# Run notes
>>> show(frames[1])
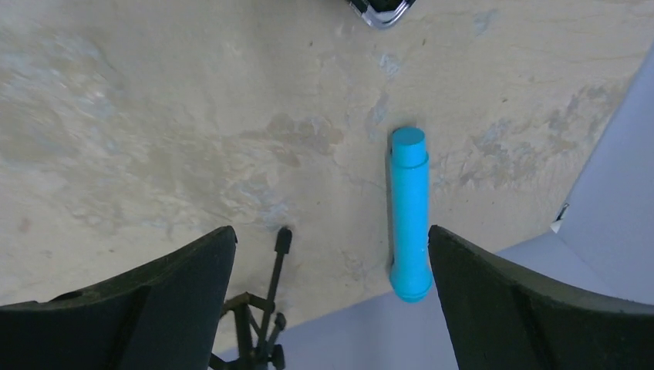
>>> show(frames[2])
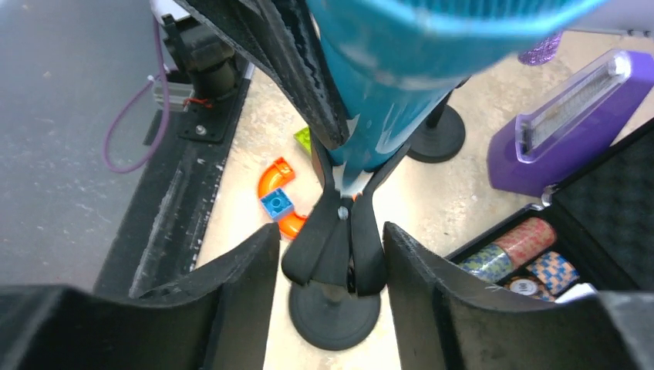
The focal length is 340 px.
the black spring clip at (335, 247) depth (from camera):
14 centimetres
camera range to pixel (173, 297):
7 centimetres
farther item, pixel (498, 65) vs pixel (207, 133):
Pixel (498, 65)
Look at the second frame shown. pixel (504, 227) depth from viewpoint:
41 centimetres
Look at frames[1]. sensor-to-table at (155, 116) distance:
20 centimetres
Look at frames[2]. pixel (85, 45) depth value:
58 centimetres
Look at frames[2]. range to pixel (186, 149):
49 centimetres
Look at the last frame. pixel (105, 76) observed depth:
55 centimetres
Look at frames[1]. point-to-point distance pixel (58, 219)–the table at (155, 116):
11 centimetres
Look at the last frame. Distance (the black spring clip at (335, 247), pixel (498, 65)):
57 centimetres
